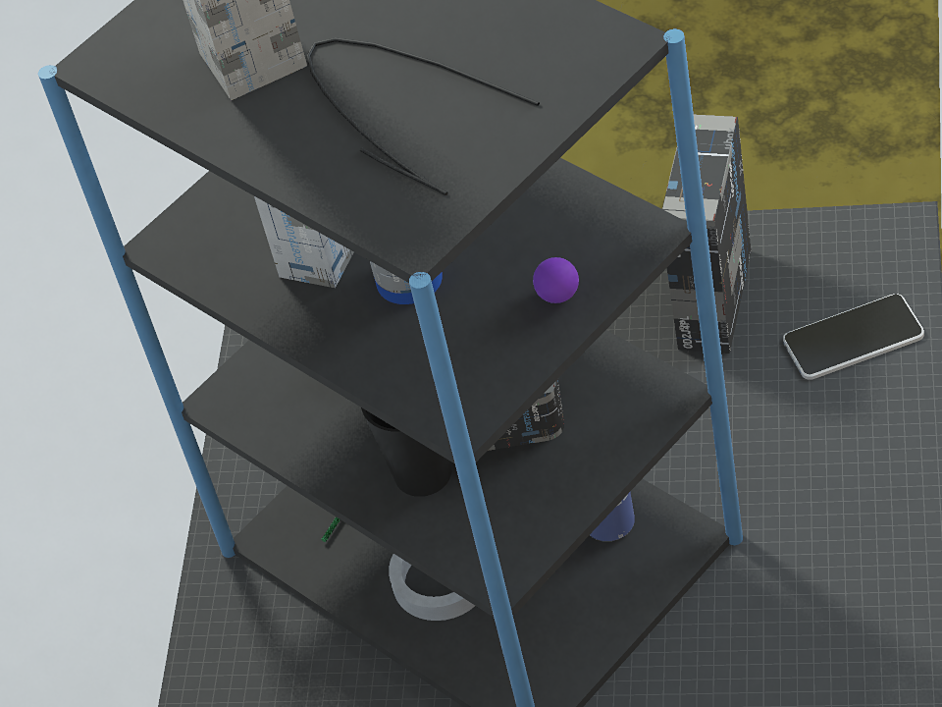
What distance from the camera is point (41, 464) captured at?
3.891 metres

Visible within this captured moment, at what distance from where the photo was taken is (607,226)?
2275mm

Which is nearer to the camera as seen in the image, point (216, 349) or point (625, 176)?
point (625, 176)

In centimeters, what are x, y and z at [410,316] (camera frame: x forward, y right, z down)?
(224.1, -5.3, -3.2)

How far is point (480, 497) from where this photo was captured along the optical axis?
2.155 m

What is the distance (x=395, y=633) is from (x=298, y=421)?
0.846 feet

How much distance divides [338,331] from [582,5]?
36.2 centimetres

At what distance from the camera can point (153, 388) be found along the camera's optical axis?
12.982ft

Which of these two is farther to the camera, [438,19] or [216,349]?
[216,349]

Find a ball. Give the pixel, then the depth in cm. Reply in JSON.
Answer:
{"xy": [555, 280], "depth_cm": 219.6}

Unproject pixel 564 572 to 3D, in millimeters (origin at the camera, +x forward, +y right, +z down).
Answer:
(2605, 96, 224)

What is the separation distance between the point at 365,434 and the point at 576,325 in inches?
13.28

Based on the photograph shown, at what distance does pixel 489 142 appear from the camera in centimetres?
203.7

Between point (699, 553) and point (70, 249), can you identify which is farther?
point (70, 249)

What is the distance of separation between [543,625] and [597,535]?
0.113m

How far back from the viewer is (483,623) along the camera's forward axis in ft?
8.465

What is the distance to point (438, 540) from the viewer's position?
236.7cm

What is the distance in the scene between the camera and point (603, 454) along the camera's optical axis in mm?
2403
